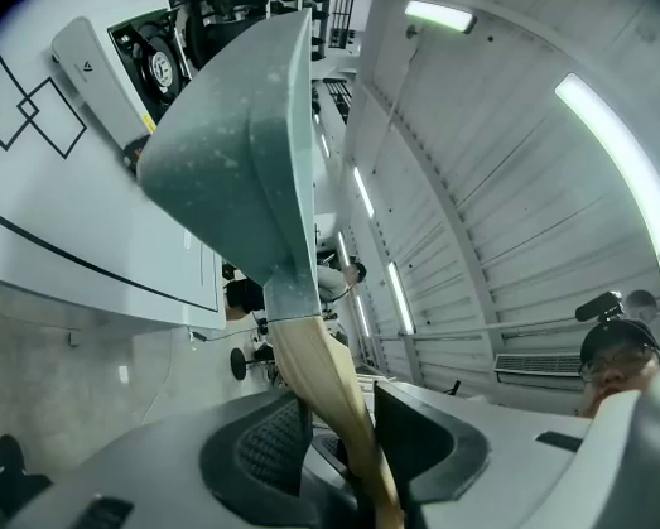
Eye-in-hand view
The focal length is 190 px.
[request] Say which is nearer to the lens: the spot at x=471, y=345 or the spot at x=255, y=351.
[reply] spot at x=471, y=345
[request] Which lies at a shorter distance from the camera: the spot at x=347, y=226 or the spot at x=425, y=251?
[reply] spot at x=425, y=251
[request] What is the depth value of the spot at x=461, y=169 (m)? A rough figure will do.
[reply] 1.8
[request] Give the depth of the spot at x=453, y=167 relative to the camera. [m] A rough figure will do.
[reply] 1.9
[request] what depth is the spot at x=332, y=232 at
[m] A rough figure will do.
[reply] 4.9
